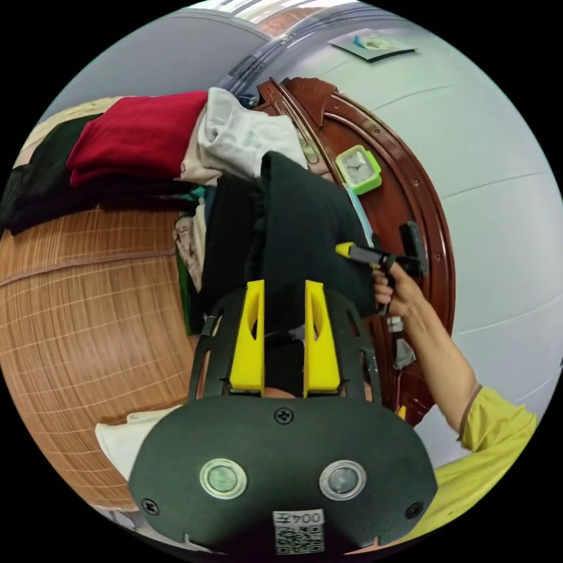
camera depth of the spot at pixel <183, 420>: 4.0 centimetres
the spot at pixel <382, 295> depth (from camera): 26.2 centimetres
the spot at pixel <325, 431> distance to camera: 4.1 centimetres
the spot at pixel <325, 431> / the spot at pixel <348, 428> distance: 0.8 centimetres
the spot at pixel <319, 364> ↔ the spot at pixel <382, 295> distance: 24.9 centimetres
